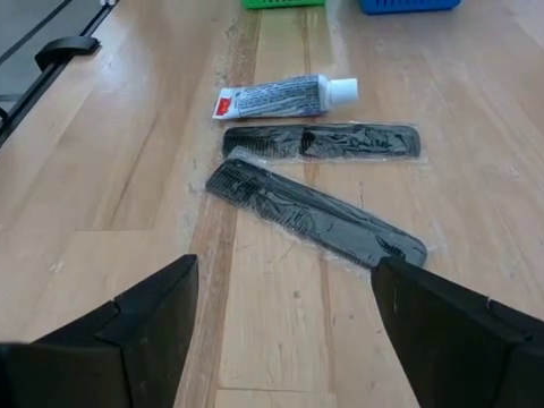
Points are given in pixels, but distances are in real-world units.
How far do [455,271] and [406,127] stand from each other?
0.11m

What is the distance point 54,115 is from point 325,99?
0.689ft

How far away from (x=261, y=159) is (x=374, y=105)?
0.315 feet

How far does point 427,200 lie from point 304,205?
67 mm

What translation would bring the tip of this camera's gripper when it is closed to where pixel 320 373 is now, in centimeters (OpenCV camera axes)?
(1.6, 4.8, 3.8)

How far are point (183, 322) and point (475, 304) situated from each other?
0.209ft

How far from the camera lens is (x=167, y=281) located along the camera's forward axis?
8.4cm

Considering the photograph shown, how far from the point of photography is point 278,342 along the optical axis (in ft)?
0.51

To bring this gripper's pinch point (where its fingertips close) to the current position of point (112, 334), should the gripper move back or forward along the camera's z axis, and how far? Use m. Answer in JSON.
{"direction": "back", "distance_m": 0.050}

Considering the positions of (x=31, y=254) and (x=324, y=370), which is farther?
(x=31, y=254)

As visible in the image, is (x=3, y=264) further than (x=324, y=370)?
Yes

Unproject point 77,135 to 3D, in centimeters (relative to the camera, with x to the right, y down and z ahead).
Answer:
(-14.3, -5.0, 26.1)

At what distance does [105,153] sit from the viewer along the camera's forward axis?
0.806ft

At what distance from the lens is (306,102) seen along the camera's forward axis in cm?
25.0

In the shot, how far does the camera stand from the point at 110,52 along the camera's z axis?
1.140ft

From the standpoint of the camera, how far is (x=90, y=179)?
9.01 inches

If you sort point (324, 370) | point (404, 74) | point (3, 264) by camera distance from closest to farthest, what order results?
point (324, 370), point (3, 264), point (404, 74)

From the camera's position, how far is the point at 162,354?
2.96 inches

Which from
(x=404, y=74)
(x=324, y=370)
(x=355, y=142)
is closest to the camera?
(x=324, y=370)

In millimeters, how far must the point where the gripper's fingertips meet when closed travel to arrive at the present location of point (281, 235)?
85

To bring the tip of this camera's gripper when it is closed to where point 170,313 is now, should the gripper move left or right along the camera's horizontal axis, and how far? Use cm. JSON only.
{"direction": "left", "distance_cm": 2.5}

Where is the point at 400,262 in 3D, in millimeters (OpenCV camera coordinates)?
(34, 16, 101)

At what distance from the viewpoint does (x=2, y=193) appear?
22.4 centimetres

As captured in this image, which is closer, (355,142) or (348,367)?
(348,367)

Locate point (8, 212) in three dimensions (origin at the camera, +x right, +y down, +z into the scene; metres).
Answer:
(-0.160, 0.005, 0.213)

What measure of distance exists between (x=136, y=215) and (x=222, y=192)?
0.168 feet

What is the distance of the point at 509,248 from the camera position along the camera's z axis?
0.18 metres
